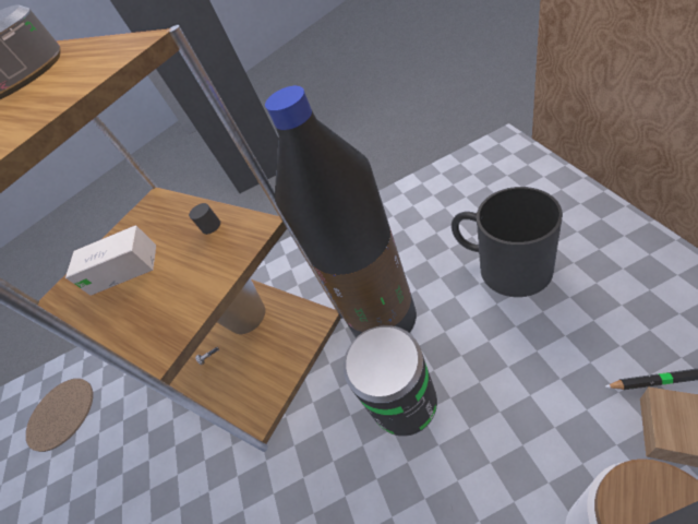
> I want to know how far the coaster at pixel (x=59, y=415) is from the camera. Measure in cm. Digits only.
56.9
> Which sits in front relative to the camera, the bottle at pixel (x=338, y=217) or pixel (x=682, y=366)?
bottle at pixel (x=338, y=217)
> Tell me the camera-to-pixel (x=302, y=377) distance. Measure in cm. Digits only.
48.9
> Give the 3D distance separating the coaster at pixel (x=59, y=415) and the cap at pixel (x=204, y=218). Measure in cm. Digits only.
40.9
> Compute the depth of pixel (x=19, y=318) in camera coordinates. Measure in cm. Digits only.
213.6
